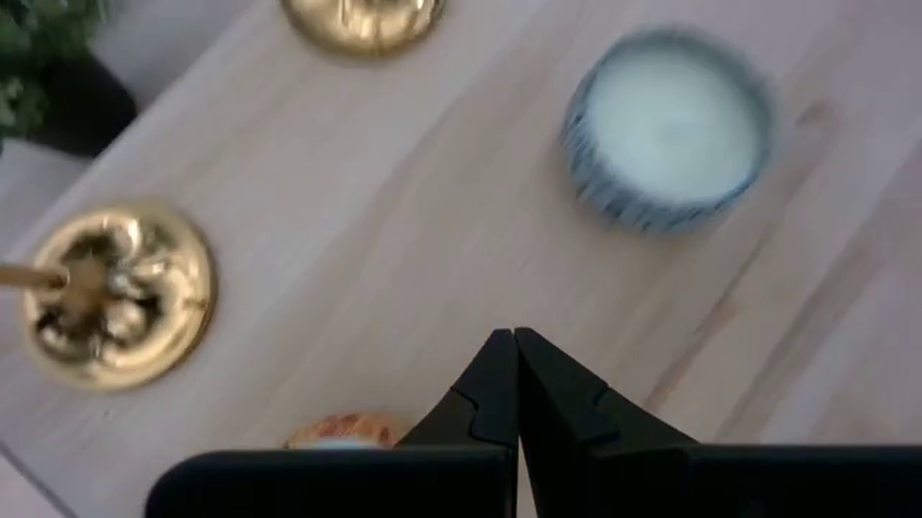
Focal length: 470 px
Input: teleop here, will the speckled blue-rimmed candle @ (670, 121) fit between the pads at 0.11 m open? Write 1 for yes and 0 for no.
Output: 1
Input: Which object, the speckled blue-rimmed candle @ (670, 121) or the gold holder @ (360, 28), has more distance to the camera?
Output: the gold holder
